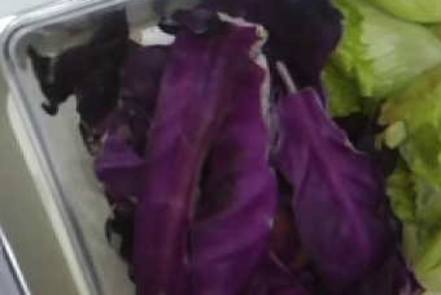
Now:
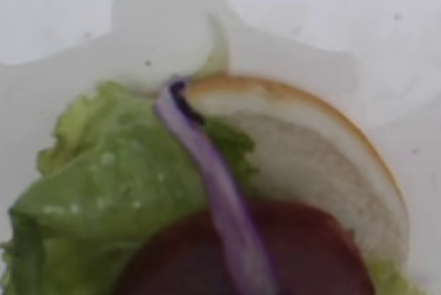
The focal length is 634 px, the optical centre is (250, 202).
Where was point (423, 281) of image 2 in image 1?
out of view
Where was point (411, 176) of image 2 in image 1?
out of view
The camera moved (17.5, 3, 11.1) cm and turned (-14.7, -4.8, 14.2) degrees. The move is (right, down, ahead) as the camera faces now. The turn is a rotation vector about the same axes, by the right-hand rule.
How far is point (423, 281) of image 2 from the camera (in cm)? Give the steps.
Same point in image 1: out of view, so can't triangulate
Depth by eye: about 18.6 cm
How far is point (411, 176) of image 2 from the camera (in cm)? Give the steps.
Same point in image 1: out of view, so can't triangulate
Depth by eye: about 17.1 cm
